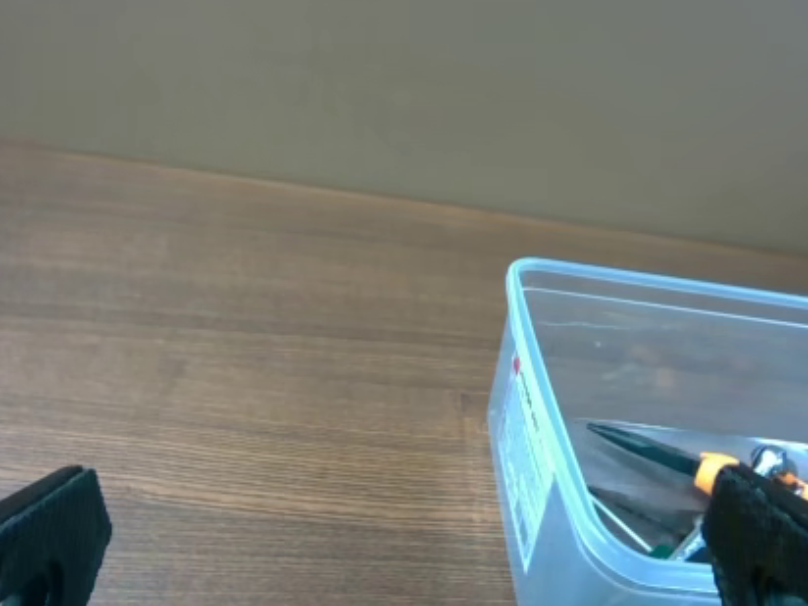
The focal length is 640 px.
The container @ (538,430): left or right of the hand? Right.
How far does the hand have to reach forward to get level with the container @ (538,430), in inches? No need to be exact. About 5 in.
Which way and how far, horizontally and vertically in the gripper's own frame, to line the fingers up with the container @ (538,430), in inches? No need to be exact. 2 in to the right, then 4 in down.
